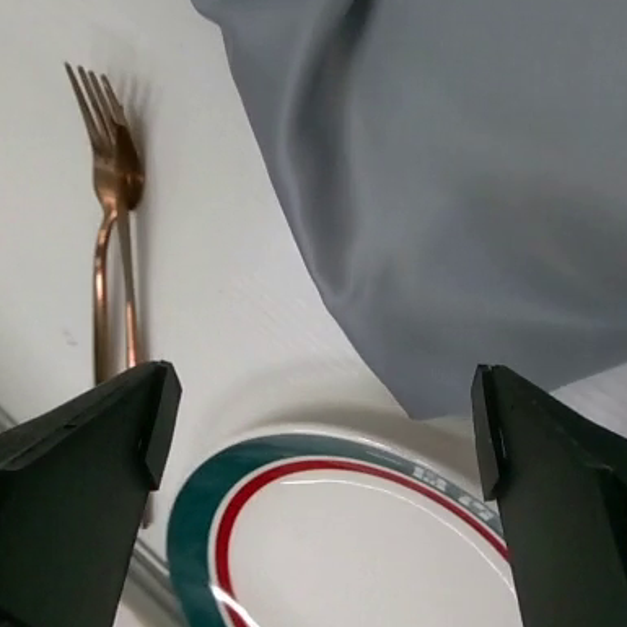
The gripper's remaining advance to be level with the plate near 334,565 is 7 mm.
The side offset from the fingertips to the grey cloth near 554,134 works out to 64 mm right.
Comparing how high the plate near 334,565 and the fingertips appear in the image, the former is lower.
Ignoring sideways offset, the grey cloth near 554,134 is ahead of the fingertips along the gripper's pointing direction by 69 mm.
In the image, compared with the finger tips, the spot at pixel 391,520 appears lower.
